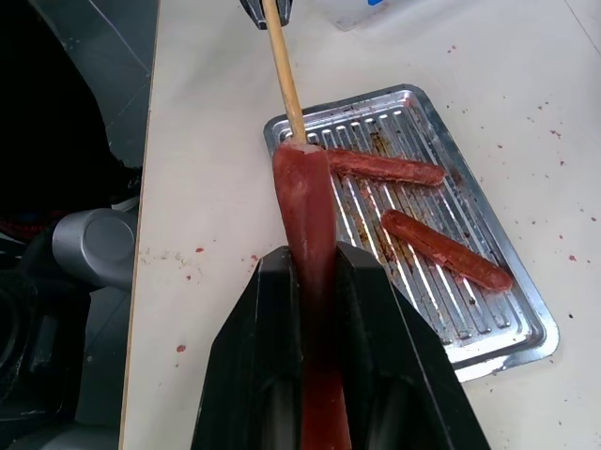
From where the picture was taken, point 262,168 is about 297 mm away.
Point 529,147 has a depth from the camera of 283 mm.
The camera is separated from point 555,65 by 315 mm.
